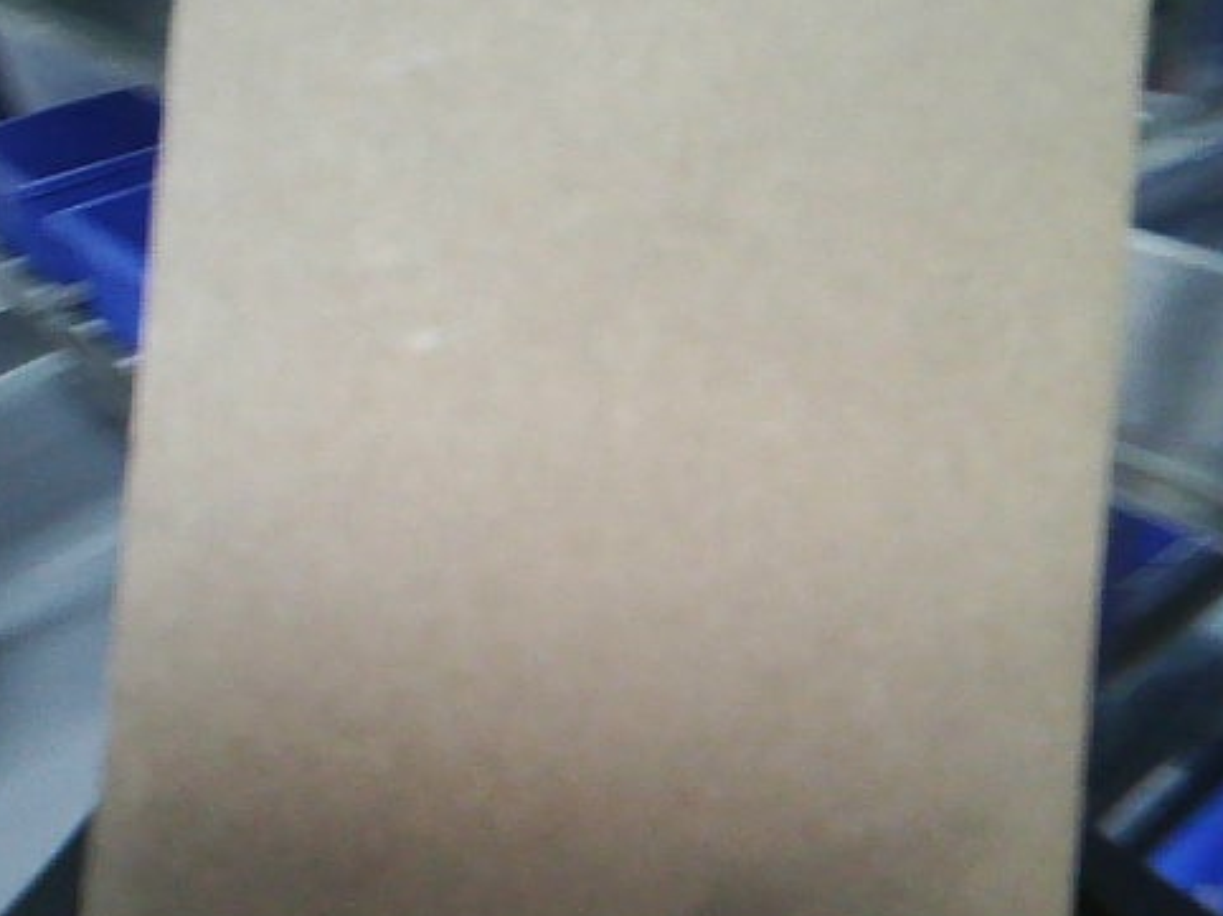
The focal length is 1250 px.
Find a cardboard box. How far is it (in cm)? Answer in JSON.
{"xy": [617, 544], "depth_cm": 7.8}
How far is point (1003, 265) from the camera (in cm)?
7.8
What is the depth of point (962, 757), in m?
0.078
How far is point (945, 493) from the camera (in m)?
0.078
